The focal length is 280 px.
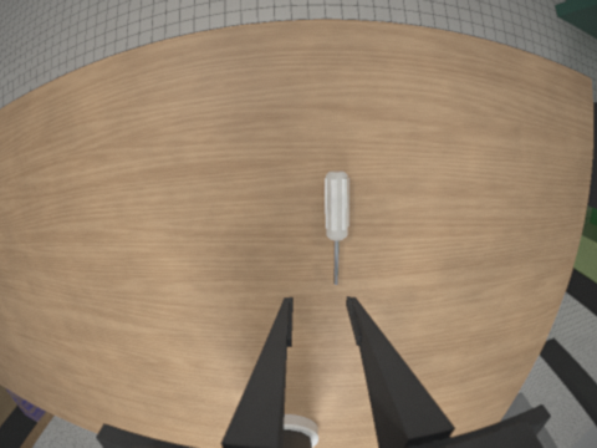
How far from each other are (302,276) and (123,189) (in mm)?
193

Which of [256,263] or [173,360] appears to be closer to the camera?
[256,263]

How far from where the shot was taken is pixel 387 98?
213mm

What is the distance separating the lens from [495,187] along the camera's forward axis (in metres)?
0.233

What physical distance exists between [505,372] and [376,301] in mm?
287

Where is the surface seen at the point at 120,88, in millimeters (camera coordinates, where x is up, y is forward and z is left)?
(127, 209, 167)

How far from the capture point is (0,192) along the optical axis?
238 millimetres

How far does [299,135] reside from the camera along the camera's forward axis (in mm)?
224

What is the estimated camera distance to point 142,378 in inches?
12.53

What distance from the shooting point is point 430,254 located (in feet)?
0.833

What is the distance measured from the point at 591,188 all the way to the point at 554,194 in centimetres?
68.2

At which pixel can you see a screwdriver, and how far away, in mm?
[336,212], 223 mm

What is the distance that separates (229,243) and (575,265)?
1.411m

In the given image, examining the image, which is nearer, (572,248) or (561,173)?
(561,173)

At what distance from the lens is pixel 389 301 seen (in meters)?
0.270

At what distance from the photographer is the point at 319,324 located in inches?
10.96

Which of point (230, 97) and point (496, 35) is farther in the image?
point (496, 35)

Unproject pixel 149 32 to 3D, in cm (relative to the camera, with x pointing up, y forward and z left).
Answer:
(66.8, 74.1, 51.7)
